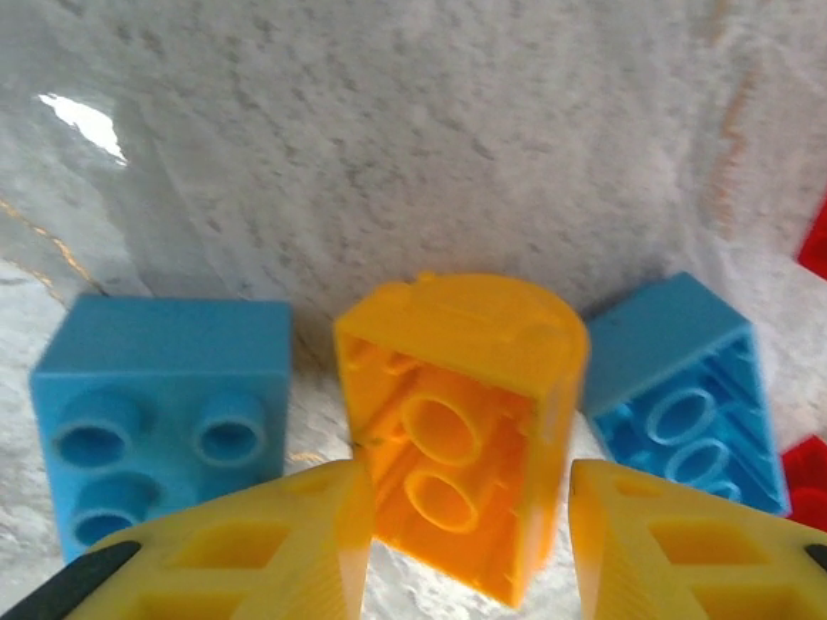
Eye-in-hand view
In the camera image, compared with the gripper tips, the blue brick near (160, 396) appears higher.
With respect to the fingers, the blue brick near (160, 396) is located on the left.
